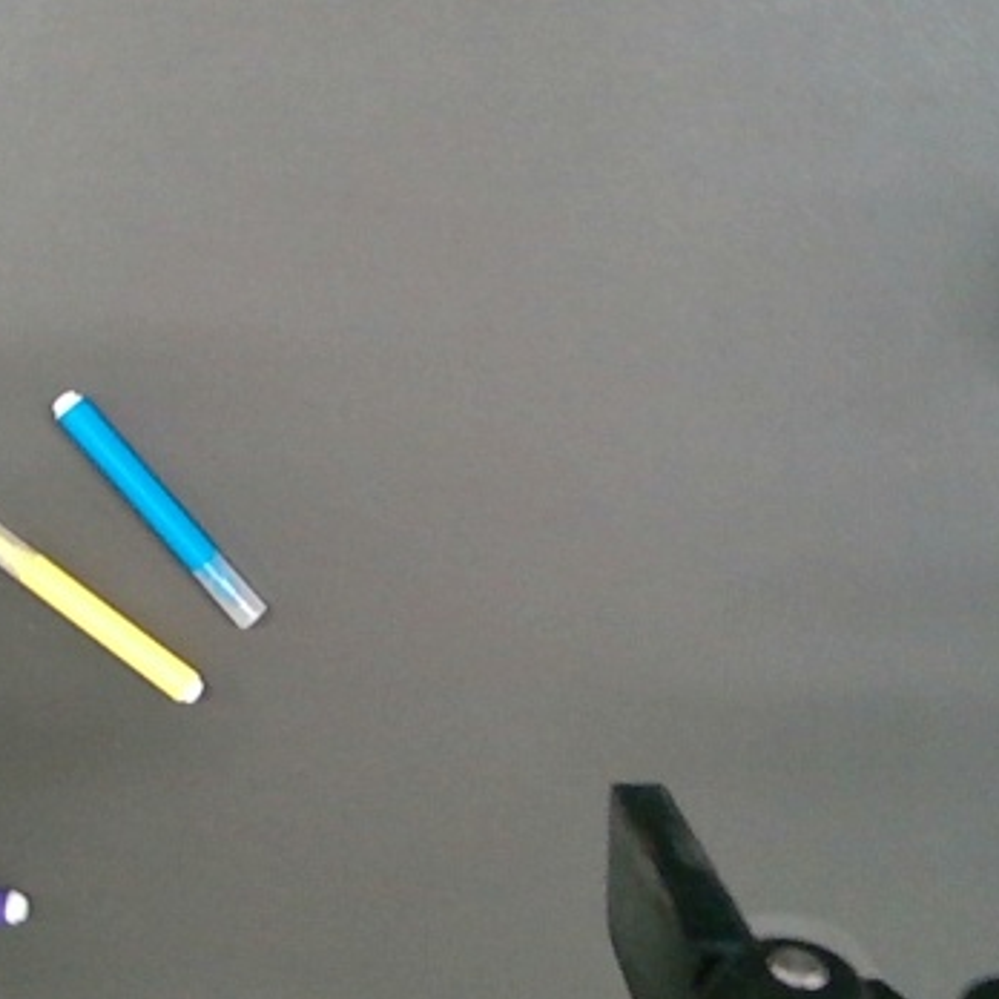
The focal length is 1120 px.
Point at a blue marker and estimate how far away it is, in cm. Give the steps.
Pixel: (81, 420)
Edges: (60, 395), (254, 619)
Size in the image = √((254 - 60)² + (619 - 395)²) = 296 px
Real size ≈ 13.4 cm
Depth = focal length · real size / size in the image = 1120 · 13.4 / 296 = 50.7 cm
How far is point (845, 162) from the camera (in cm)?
47.4
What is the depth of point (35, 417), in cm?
50.7
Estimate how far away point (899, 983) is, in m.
0.540
